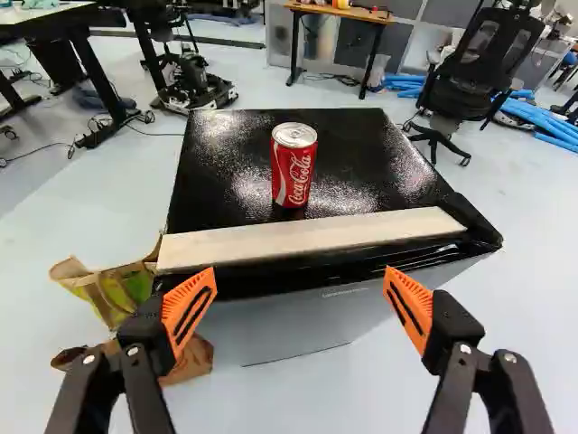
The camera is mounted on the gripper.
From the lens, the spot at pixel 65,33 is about 118.0cm away.
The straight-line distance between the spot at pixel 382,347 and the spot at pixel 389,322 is 12.2cm.
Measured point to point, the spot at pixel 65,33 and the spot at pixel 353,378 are 239.3cm apart.
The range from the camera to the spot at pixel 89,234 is 115.6cm.
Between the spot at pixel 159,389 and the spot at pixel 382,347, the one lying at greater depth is the spot at pixel 382,347.
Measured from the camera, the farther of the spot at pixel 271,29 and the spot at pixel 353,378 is the spot at pixel 271,29.
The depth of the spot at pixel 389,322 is 101.4cm.
